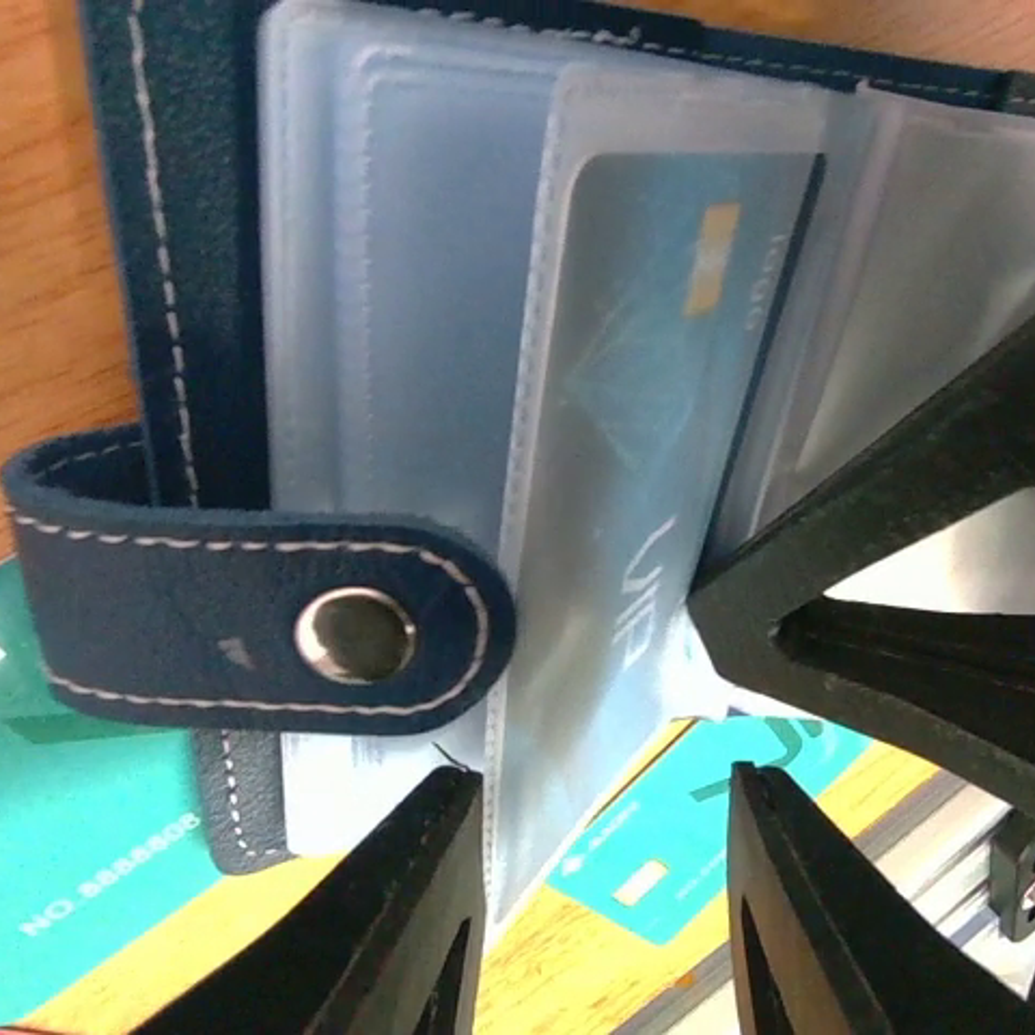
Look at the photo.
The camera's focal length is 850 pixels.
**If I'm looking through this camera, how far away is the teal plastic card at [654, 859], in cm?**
16.7

